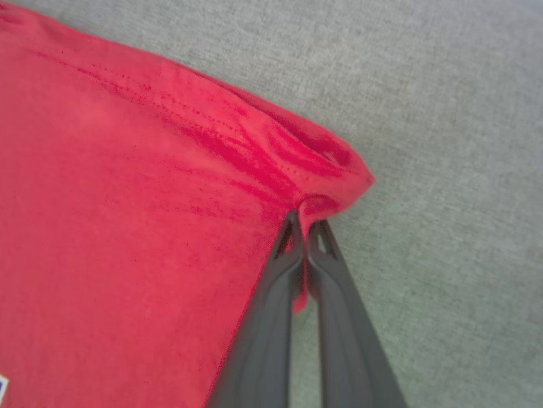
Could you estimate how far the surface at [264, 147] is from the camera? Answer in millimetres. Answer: Around 109 mm.
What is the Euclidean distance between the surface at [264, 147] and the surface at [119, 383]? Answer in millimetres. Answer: Around 111 mm.
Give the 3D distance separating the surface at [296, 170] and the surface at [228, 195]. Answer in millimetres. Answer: Around 30 mm.
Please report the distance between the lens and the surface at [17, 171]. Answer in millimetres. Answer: Around 122 mm.
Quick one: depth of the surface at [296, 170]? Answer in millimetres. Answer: Around 106 mm.
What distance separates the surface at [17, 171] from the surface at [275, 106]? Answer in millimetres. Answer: Around 111 mm.
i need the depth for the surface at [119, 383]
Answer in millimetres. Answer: Around 114 mm.
